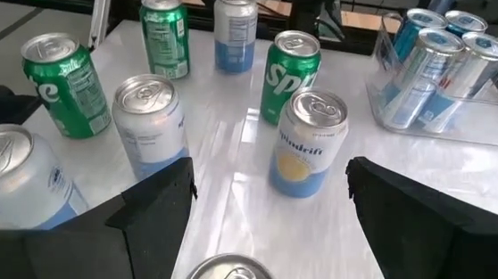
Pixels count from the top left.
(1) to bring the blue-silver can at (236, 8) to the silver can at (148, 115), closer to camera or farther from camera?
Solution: closer
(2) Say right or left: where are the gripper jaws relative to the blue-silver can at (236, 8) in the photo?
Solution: right
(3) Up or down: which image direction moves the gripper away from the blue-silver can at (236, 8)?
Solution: down
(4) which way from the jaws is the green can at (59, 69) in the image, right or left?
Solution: left
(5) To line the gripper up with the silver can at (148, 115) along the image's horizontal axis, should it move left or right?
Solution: left
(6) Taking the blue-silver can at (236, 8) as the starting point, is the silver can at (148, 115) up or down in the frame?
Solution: down
